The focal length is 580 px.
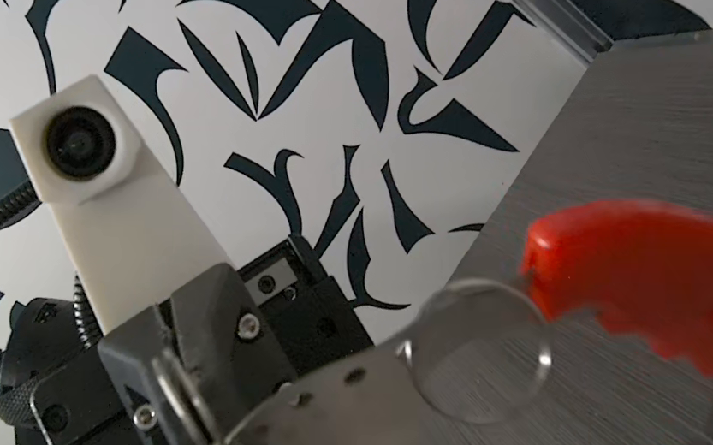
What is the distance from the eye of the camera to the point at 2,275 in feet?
2.077

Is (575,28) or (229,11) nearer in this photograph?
(229,11)

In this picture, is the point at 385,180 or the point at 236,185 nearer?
the point at 236,185

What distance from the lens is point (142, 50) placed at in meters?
0.629

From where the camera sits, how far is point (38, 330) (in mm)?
243

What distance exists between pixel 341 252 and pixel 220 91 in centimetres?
24.5

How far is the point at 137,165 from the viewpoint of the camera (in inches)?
6.91

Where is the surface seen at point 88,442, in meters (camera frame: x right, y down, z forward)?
(-0.081, 0.062, 0.164)

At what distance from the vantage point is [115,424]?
6.59 inches

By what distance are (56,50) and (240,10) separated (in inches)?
8.43

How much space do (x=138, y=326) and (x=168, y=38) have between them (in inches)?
22.06

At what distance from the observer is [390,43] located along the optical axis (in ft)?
2.334

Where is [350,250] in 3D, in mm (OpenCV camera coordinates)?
(-15, 34, 752)

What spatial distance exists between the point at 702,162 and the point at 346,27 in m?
0.385

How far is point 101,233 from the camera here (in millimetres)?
167

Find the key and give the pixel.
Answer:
[669,289]

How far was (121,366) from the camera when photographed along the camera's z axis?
0.139m

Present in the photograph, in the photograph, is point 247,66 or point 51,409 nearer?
point 51,409
